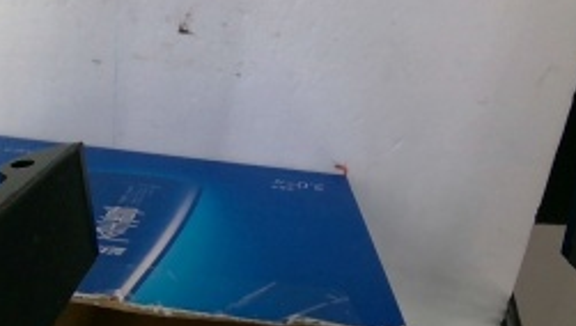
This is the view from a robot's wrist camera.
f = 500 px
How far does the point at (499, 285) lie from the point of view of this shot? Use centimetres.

37 cm.

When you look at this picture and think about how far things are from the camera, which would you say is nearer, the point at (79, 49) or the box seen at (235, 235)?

That's the box seen at (235, 235).

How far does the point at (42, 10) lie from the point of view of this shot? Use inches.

Estimated at 11 in.

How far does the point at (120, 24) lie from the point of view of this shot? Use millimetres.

Its depth is about 296 mm.

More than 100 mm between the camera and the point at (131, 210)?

Yep.

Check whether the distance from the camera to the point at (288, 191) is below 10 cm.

Nope.

